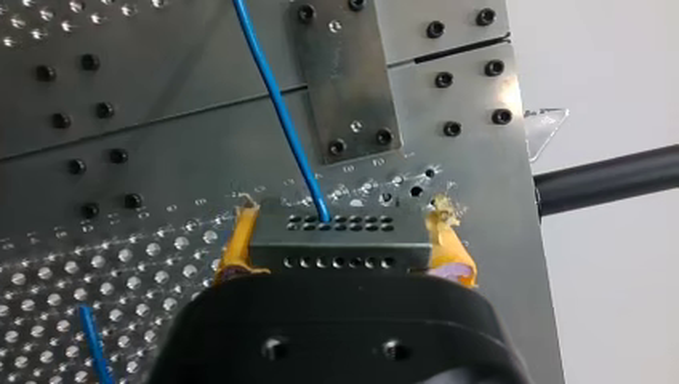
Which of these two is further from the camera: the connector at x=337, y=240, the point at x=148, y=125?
The point at x=148, y=125

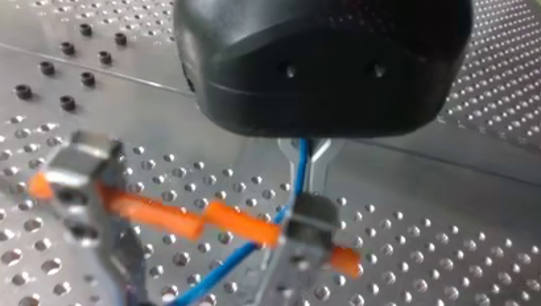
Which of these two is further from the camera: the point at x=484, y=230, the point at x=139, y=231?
The point at x=484, y=230

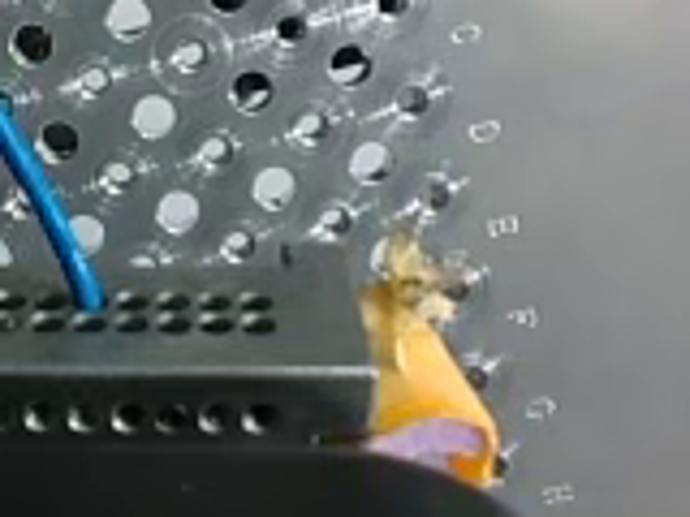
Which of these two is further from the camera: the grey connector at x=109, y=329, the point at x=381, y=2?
The point at x=381, y=2

